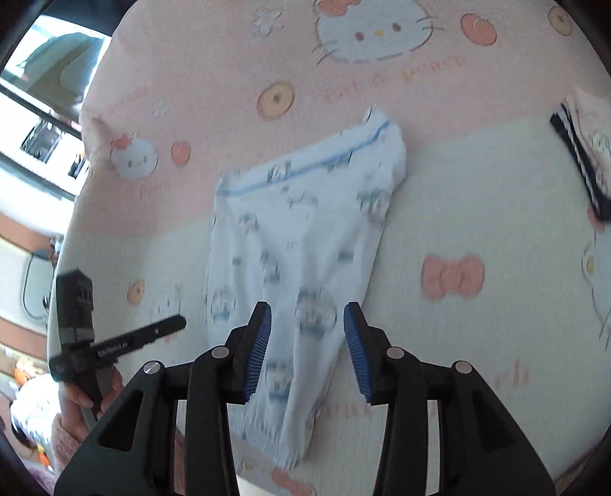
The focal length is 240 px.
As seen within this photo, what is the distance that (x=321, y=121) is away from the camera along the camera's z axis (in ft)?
0.948

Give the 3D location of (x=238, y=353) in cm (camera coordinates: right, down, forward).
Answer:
(-2.6, 4.1, 8.4)

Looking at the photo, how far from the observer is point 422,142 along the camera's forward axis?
0.697 ft

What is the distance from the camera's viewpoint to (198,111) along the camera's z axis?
1.178 ft

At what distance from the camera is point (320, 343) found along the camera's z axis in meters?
0.196

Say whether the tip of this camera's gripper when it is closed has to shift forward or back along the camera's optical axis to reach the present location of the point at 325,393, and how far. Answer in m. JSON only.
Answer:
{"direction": "forward", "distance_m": 0.056}

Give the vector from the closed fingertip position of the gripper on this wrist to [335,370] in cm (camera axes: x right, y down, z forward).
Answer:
(2.6, 7.1, 6.1)

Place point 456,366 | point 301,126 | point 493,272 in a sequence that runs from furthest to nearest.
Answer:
point 301,126 > point 493,272 > point 456,366

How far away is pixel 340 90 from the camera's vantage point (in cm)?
27.0

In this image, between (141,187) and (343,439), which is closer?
(343,439)

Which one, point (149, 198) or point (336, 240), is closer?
point (336, 240)

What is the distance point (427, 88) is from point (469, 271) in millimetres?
239

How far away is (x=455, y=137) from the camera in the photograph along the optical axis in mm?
191

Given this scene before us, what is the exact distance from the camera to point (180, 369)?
76mm

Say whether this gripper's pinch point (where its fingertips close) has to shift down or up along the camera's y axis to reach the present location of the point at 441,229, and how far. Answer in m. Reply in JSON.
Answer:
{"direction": "up", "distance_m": 0.054}

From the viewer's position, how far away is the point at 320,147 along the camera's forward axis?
27.0 centimetres

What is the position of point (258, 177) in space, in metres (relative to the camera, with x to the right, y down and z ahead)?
(-0.066, -0.103, 0.320)

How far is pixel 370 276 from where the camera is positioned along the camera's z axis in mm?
200

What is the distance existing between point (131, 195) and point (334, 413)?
2.202ft

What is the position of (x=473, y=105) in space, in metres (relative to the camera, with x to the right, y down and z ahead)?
(0.199, -0.171, 0.185)

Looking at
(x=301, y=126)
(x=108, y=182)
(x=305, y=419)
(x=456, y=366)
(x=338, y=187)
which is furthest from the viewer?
(x=108, y=182)

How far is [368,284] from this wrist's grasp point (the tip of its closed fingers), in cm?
9.1

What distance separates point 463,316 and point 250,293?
0.216m

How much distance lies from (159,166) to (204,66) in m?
0.284

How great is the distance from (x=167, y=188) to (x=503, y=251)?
0.604m

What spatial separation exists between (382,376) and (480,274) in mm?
139
